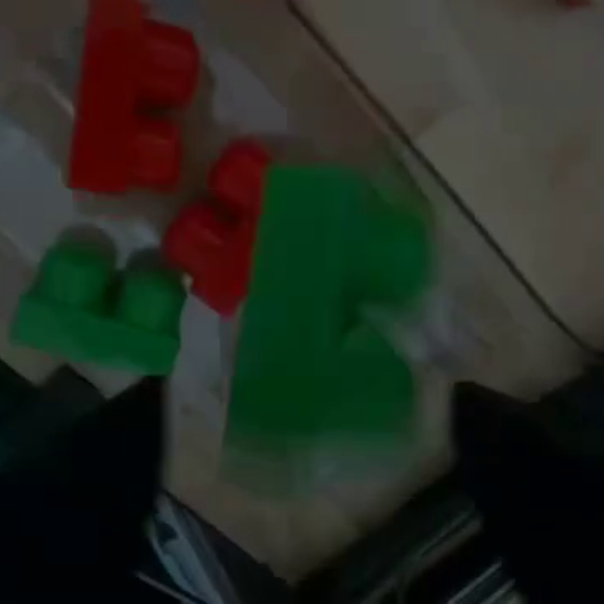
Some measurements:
- What would you say the width of the green block near <98, 316> is (millimetres)?
- 35 millimetres
- Need to know how long the green block near <98, 316> is before moving on. (Unit: millimetres)
- 56 millimetres
- I want to know how far the green block near <98, 316> is from the camera. (Unit: millimetres)
- 200 millimetres
